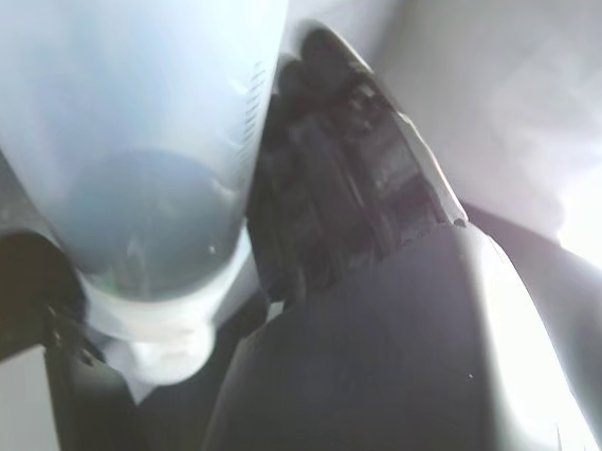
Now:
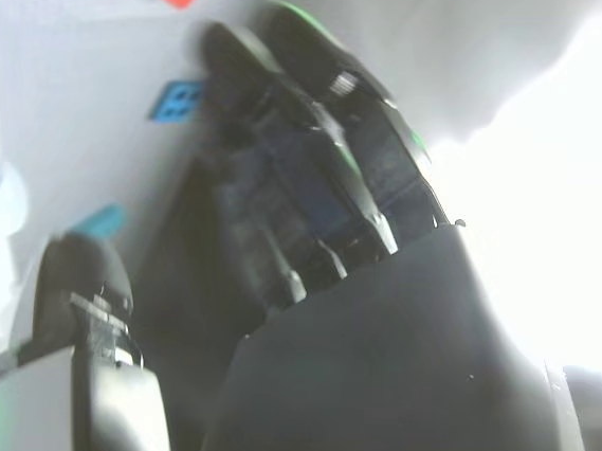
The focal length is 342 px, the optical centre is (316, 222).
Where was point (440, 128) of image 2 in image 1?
out of view
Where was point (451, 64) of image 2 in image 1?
out of view
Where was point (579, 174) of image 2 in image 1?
out of view
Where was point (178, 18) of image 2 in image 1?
[336, 16]
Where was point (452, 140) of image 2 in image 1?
out of view
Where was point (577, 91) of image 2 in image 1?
out of view
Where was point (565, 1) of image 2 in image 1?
out of view
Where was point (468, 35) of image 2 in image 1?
out of view
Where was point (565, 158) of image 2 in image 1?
out of view
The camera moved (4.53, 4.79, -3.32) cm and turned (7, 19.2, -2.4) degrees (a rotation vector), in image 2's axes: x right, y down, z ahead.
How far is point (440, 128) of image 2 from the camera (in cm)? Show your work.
Match in image 1: out of view, so can't triangulate
Depth ≈ 40.4 cm
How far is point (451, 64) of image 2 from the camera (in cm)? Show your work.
Match in image 1: out of view, so can't triangulate
Depth ≈ 36.0 cm
